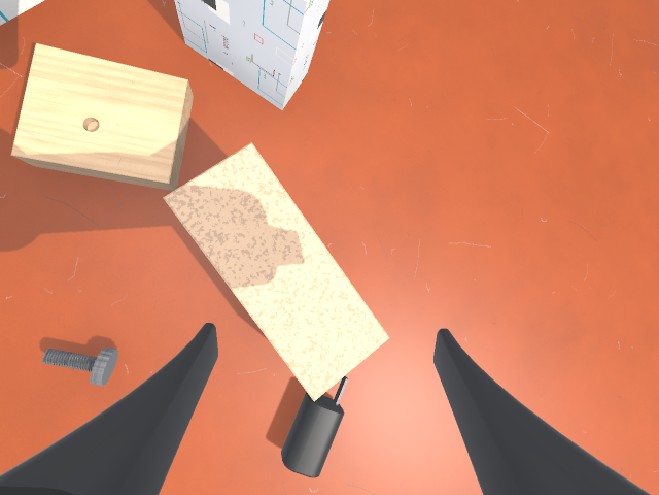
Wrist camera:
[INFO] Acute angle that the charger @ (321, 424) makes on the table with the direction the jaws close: 67°
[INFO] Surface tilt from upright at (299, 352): 90°
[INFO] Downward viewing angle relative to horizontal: 77°
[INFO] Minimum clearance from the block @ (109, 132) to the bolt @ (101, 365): 92 mm
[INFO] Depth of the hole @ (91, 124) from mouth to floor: 5 mm
